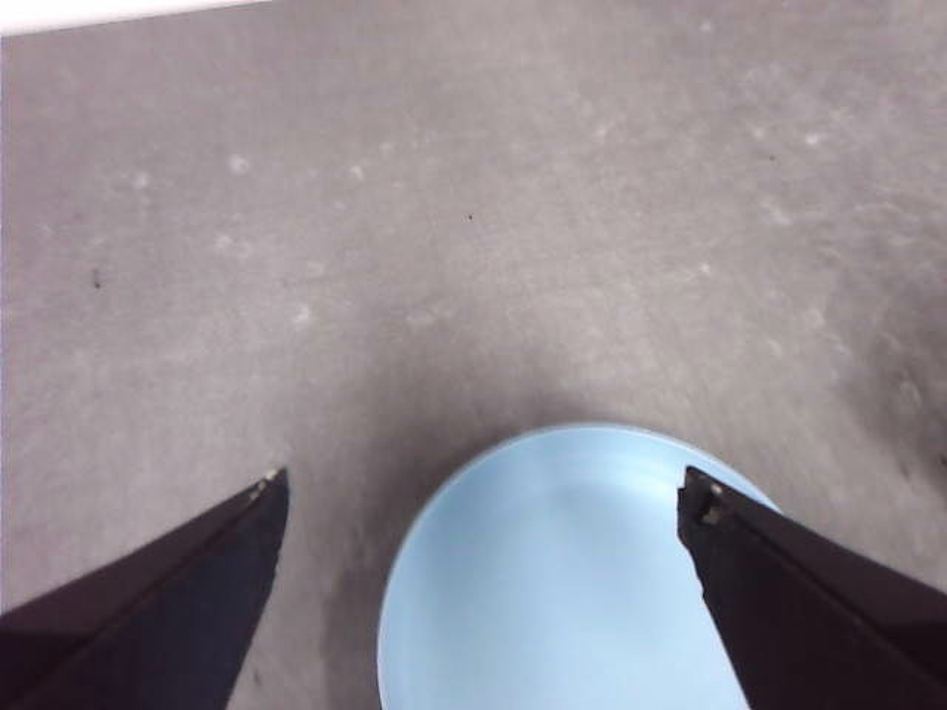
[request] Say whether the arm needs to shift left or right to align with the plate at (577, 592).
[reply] Right, I think.
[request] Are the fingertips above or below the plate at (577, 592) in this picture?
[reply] The fingertips appear above the plate at (577, 592) in the picture.
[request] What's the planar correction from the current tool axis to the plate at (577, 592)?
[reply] The gripper should go 0.044 m right and 0.144 m down.
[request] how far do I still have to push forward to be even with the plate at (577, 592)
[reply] Close to 0.143 m.
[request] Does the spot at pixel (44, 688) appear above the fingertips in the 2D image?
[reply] No.
